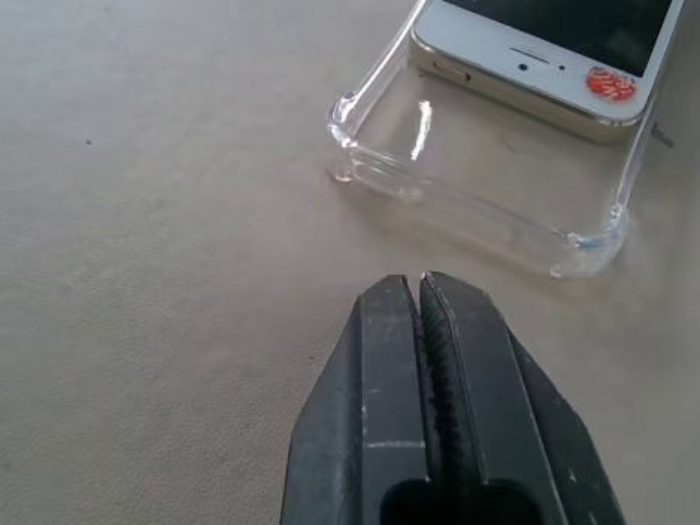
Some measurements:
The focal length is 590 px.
<question>Distance of the spot at (114, 81) relative to the spot at (511, 387)?
[A] 53 mm
[B] 107 mm</question>
<answer>B</answer>
<question>depth of the spot at (199, 11)
[A] 72 mm
[B] 147 mm</question>
<answer>B</answer>
<question>The spot at (582, 169) or the spot at (511, 387), which one's closer?
[A] the spot at (582, 169)
[B] the spot at (511, 387)</question>
<answer>B</answer>
<question>What's the camera depth reading for the spot at (96, 197)?
[A] 116 mm
[B] 324 mm
[C] 69 mm
[D] 193 mm</question>
<answer>A</answer>
<question>Is the spot at (114, 81) nearer to the camera than the spot at (27, 443), or the other way round?
[A] the spot at (27, 443)
[B] the spot at (114, 81)</question>
<answer>A</answer>
<question>From where this photo was taken, how far away is the spot at (206, 322)?
[A] 368 mm
[B] 203 mm
[C] 113 mm
[D] 665 mm</question>
<answer>C</answer>
<question>How far is the spot at (206, 322) away from the spot at (582, 169)?
[A] 85 mm
[B] 25 mm
[C] 46 mm
[D] 13 mm</question>
<answer>A</answer>
